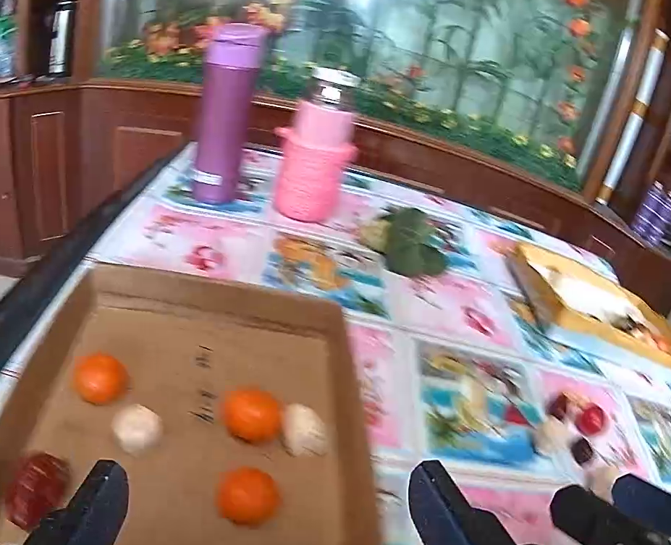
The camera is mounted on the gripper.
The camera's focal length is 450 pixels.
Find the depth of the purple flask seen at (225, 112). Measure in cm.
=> Close to 47.8 cm.
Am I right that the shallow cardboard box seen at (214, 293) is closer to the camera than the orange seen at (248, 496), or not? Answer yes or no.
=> no
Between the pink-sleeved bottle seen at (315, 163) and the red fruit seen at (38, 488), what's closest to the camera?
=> Closer: the red fruit
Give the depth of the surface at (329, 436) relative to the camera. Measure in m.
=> Estimated at 0.278 m.
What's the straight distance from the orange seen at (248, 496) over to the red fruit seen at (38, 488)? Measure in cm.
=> About 11.0 cm apart.
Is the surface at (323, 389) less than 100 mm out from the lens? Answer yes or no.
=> no
